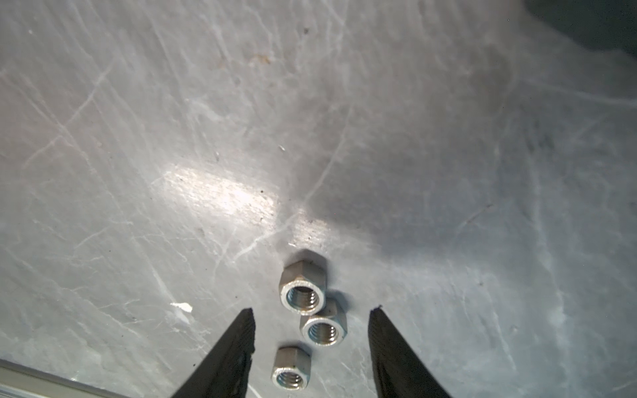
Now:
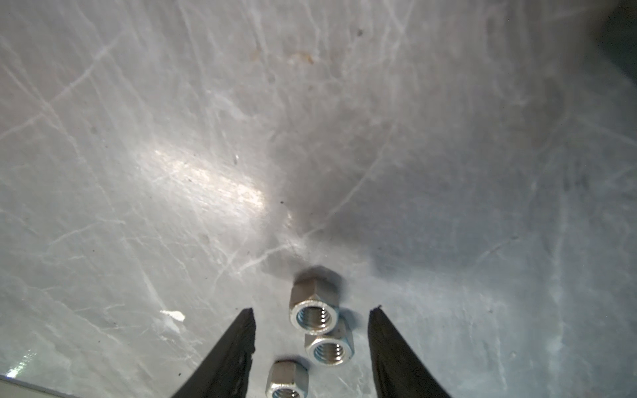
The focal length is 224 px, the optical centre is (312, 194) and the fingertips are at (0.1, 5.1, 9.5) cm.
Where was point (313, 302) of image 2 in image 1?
[300, 282]
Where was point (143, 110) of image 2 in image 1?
[137, 122]
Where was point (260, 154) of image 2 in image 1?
[237, 149]
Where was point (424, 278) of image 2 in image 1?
[407, 254]
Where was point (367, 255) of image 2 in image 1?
[348, 235]
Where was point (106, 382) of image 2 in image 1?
[132, 376]
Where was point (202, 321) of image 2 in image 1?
[207, 311]
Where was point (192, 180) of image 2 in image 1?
[183, 179]
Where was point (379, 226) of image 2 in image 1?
[353, 206]
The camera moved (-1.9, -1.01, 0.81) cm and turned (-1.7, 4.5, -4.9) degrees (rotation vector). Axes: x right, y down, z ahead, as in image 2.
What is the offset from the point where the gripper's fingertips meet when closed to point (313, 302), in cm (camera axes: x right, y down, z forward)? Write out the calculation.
In image 1: (300, 282)
Lens distortion: small
With the camera's turn undone = (300, 282) rotated by (1.7, -4.5, 4.9) degrees = (275, 273)
Shift in x = 275 - 313 = -38 px
Pixels from centre = 275 - 312 = -37 px
Depth = (focal length · move right - pixels from centre · move ahead) / shift = (224 · (-1.9) - (-37) · 0.81) / (-38) = (-425.6 - (-29.97)) / (-38) = -395.63 / (-38) = 10.4 cm
Right of the camera ≈ 0.1 cm
Down from the camera ≈ 4.7 cm
From the fingertips = (right, down, depth) - fingertips = (0.1, 4.7, 10.4) - (0.1, 5.1, 9.5) = (0.0, -0.4, 0.9) cm
Between the fingers? maybe
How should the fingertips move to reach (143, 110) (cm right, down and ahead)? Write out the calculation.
In image 1: (137, 122)
Lens distortion: small
With the camera's turn undone = (137, 122) rotated by (1.7, -4.5, 4.9) degrees = (112, 93)
Shift in x = 112 - 143 = -31 px
Pixels from centre = 112 - 312 = -200 px
Depth = (focal length · move right - pixels from centre · move ahead) / shift = (224 · (-1.9) - (-200) · 0.81) / (-31) = (-425.6 - (-162)) / (-31) = -263.6 / (-31) = 8.5 cm
Right of the camera ≈ -6.4 cm
Down from the camera ≈ -3.0 cm
From the fingertips = (right, down, depth) - fingertips = (-6.4, -3.0, 8.5) - (0.1, 5.1, 9.5) = (-6.5, -8.1, -1.0) cm
Between the fingers? no
